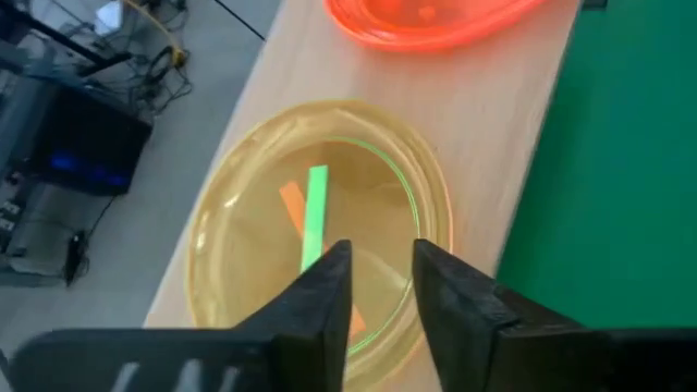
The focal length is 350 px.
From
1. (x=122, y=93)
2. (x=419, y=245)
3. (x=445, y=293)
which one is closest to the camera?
(x=445, y=293)

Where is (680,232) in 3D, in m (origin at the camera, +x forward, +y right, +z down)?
(0.234, 0.221, 0.022)

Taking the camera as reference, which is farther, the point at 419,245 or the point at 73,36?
the point at 73,36

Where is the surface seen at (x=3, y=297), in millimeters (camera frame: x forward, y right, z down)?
(2428, -2415, 684)

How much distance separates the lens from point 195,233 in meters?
0.220

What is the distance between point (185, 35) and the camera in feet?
7.241

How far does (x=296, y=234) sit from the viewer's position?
0.617 feet

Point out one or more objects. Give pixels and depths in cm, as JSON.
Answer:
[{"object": "amber plate", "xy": [252, 229], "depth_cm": 20.4}]

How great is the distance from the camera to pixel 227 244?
21.0cm

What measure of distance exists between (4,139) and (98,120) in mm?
395

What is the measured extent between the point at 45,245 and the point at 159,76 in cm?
141.3

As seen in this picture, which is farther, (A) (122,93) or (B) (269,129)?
(A) (122,93)

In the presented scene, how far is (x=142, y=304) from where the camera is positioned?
175.4cm

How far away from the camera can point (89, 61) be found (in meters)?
2.368

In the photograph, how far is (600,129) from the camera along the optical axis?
0.893 feet

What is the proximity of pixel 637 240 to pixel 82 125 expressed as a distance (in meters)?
2.298

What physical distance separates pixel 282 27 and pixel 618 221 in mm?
275

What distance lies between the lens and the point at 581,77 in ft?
0.948
